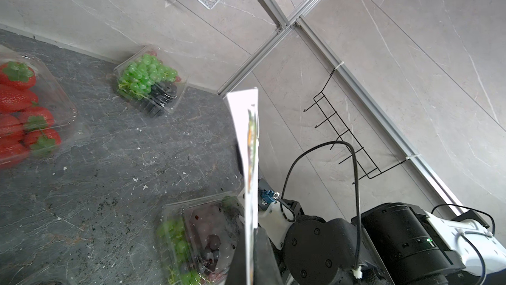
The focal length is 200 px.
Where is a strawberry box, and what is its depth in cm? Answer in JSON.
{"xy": [22, 112], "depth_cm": 29.2}
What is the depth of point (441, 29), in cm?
63.7
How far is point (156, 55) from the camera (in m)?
0.60
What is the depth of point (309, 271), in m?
0.19
